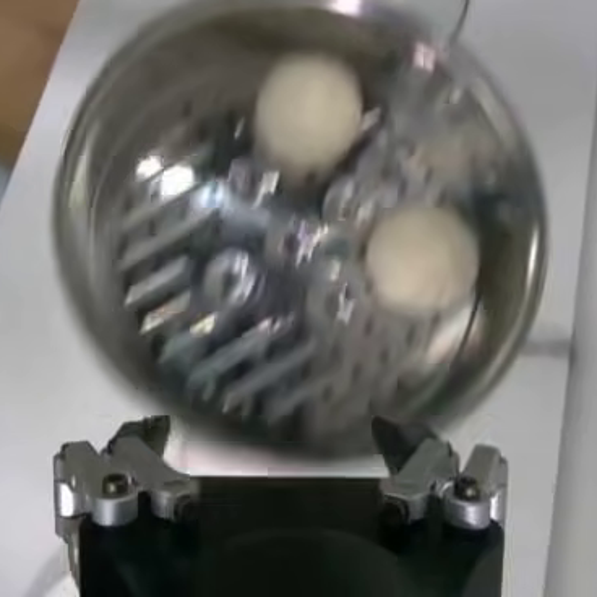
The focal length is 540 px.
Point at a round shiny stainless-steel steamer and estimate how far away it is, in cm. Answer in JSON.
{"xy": [221, 291], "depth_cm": 37.4}
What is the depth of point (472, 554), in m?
0.138
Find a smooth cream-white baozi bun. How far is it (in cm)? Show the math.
Pixel: (309, 103)
Endpoints: (309, 54), (309, 174)
Apparent size = 174 - 54 = 120 px
Physical size ~ 8.1 cm
Depth = focal length * physical size / apparent size = 540 * 8.1 / 120 = 36.5 cm
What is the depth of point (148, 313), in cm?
36.7
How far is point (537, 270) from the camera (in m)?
0.318
